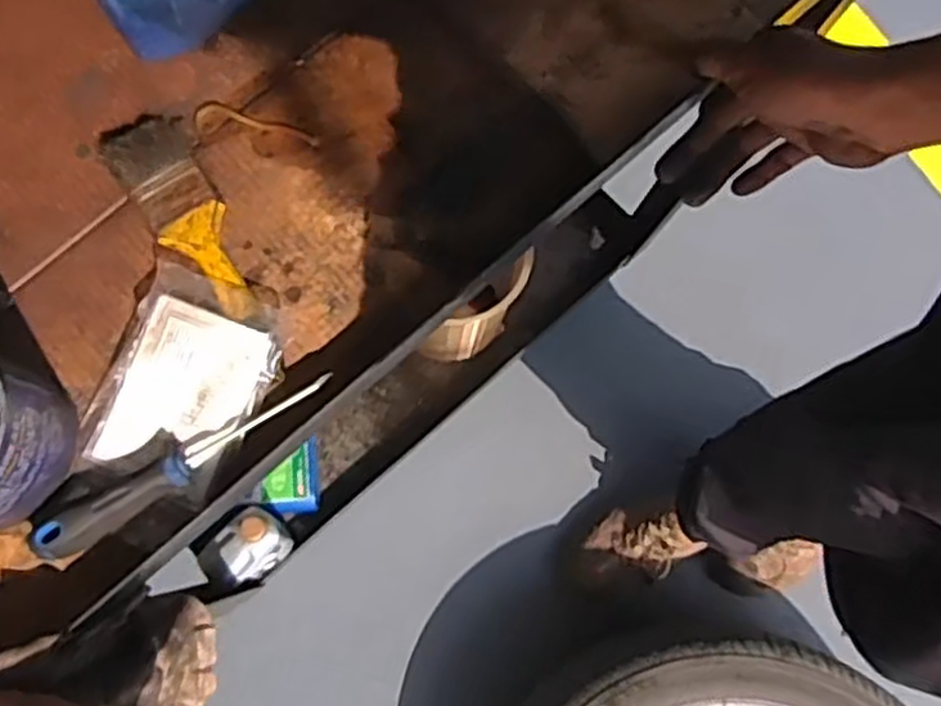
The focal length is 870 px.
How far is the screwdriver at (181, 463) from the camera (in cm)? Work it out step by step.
Edge pixels: (38, 558), (327, 373)
True span parallel to the image plane ≈ 20.2 cm
Span in pixels = sqrt((327 - 38)^2 + (558 - 373)^2) = 343 px
Depth = focal length * true span / span in pixels = 870 * 20.2 / 343 = 51.2 cm
